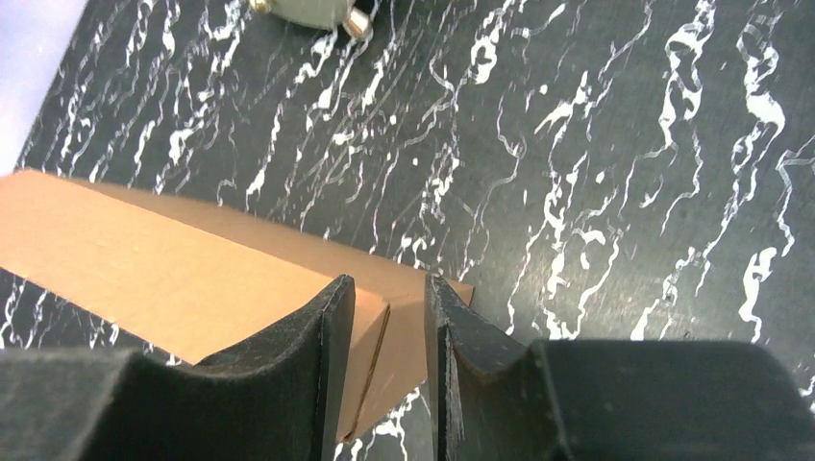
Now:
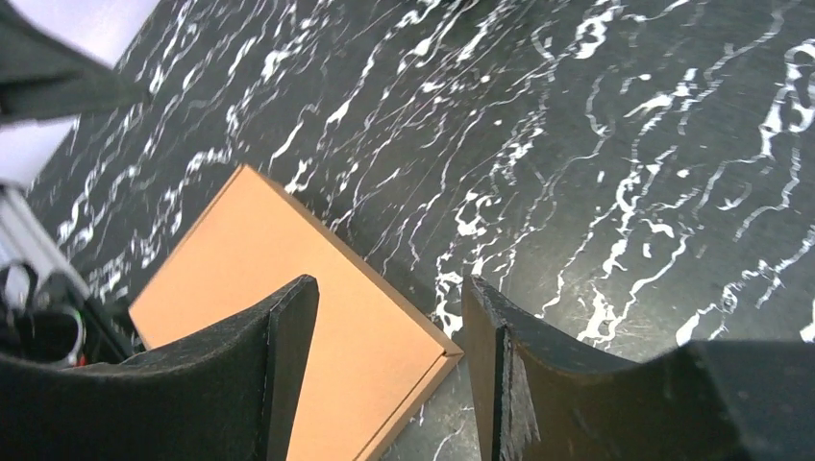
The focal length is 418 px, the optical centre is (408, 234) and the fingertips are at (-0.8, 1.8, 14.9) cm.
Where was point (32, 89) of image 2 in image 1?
out of view
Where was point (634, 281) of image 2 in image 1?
[580, 295]
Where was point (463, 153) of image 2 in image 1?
[388, 199]
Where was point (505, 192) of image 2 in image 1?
[437, 231]
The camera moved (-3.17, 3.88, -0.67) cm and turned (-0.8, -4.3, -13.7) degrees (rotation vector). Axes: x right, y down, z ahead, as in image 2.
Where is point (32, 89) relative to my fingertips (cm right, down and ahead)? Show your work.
In image 1: out of view, so can't triangulate
Depth ≈ 23.3 cm
Right of the camera ≈ -21.3 cm
Down from the camera ≈ -8.2 cm
From the fingertips = (right, down, depth) − fingertips = (-21.3, -8.2, 23.3) − (-0.8, 1.8, 14.9) = (-20.5, -10.0, 8.4) cm
If I closed now, would that point be between the fingertips? no
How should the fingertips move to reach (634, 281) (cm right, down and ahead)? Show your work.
In image 1: (580, 295)
Lens distortion: small
With the camera's turn undone = (580, 295) rotated by (0.8, 4.3, 13.7) degrees = (598, 335)
Disparity in y = 335 − 281 = 54 px
Pixels from centre = 335 − 234 = 101 px
Depth = (focal length × move down − pixels from centre × move ahead) / disparity = (418 × 3.88 − 101 × (-0.67)) / 54 = (1621.84 − (-67.67)) / 54 = 1689.51 / 54 = 31.3 cm
Right of the camera ≈ 17.1 cm
Down from the camera ≈ 3.6 cm
From the fingertips = (right, down, depth) − fingertips = (17.1, 3.6, 31.3) − (-0.8, 1.8, 14.9) = (17.9, 1.8, 16.4) cm
If I closed now, would that point be between the fingertips? no
